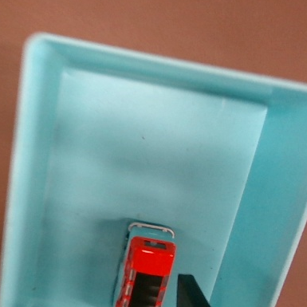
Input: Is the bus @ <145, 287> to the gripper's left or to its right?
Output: right
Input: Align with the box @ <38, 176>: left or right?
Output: left
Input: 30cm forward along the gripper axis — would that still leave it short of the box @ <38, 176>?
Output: nope
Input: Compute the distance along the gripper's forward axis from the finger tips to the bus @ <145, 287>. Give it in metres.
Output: ~0.143m
